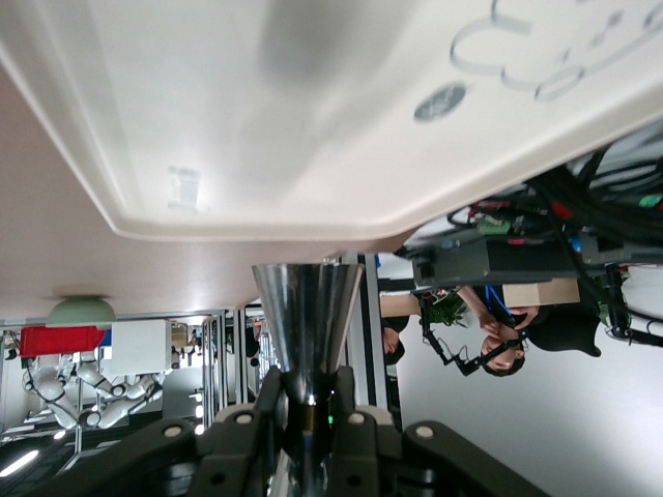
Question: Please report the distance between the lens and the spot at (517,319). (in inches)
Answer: 66.2

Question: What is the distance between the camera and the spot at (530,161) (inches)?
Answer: 8.4

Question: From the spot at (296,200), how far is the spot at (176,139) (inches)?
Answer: 4.4

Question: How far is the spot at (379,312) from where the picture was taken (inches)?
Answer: 18.7

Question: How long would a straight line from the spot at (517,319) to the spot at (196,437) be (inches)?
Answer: 70.0

